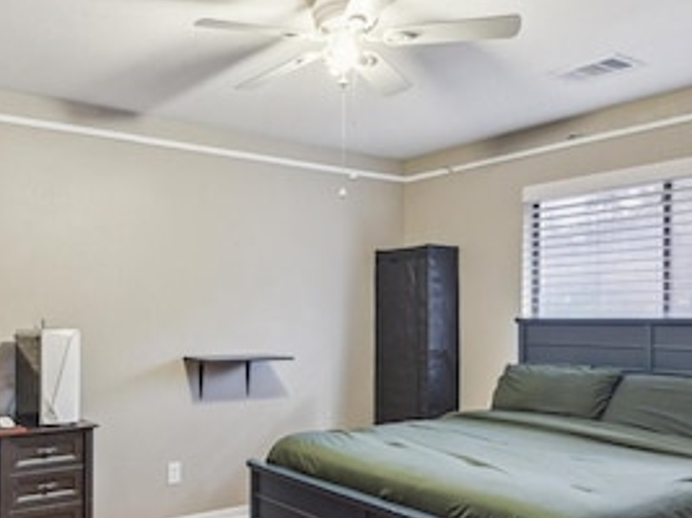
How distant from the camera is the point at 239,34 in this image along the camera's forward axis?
304 centimetres

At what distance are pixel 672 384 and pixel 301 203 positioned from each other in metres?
2.33

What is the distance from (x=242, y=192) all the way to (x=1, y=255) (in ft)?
5.47

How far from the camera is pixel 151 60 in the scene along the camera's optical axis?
127 inches

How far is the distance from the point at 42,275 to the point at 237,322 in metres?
1.35

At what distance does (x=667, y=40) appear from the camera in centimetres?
362

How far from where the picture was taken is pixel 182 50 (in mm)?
3140

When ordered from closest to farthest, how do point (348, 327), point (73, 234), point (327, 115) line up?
point (73, 234) < point (327, 115) < point (348, 327)

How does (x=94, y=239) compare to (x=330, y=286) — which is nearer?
(x=94, y=239)

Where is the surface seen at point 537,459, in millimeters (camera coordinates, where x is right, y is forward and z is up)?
(749, 3107, -853)

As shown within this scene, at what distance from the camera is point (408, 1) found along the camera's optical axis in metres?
2.89

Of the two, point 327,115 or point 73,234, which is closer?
point 73,234

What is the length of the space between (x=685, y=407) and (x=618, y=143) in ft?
5.22

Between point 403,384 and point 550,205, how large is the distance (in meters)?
1.45

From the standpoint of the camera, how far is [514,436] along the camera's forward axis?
3672mm

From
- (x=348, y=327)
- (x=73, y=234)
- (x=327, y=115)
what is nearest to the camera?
(x=73, y=234)

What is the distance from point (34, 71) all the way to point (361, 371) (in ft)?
10.1

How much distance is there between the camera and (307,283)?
191 inches

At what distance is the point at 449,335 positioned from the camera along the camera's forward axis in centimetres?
514

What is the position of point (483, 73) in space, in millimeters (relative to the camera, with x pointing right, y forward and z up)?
(598, 3840, 880)

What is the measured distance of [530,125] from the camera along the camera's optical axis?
4913mm

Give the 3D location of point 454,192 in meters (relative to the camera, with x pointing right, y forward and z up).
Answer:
(0.67, 5.31, 0.43)

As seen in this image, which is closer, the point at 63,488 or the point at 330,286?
the point at 63,488
